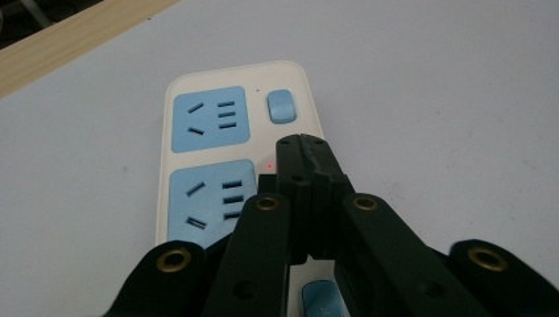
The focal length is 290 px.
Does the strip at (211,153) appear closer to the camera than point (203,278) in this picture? no
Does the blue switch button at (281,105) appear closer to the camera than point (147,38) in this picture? yes
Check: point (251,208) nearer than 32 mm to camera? no
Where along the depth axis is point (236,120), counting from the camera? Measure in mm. 129 mm
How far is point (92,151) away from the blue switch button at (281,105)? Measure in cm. 11.3 cm
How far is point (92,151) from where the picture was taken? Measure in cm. 16.1 cm
